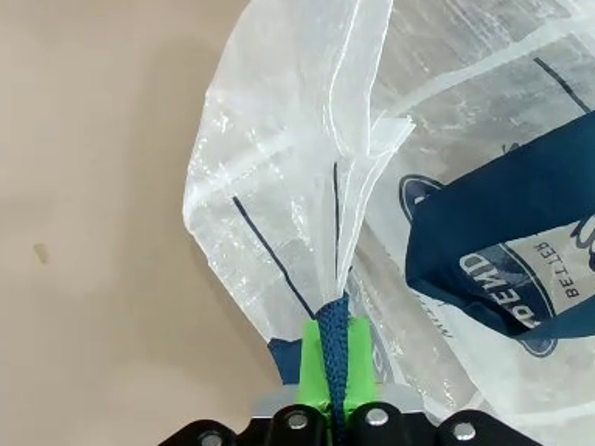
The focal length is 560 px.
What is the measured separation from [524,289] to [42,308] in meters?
0.280

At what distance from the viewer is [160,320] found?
34.8 cm

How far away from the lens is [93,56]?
0.335 metres

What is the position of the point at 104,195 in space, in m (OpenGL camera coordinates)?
(-0.121, 0.017, -0.338)

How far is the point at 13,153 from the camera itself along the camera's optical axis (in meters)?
0.319

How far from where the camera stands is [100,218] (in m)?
0.337

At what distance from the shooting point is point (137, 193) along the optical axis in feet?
1.130

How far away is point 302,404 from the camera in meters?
0.109

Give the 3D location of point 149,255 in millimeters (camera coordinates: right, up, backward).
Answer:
(-93, -21, -346)

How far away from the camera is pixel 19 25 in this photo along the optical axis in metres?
0.318

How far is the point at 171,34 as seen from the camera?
35.1 centimetres

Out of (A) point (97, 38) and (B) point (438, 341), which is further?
(B) point (438, 341)

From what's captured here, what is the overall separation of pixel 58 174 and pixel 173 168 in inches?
2.91

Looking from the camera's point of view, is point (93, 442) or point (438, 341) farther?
point (438, 341)

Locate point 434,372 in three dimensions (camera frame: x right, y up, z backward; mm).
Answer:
(98, -110, -393)

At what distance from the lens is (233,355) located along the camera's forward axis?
0.362 m

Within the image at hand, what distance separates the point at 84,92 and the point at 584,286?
31.2 centimetres

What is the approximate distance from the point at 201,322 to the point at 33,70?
0.193 m

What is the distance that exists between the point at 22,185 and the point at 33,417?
0.476ft

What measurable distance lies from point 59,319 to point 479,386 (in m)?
0.297
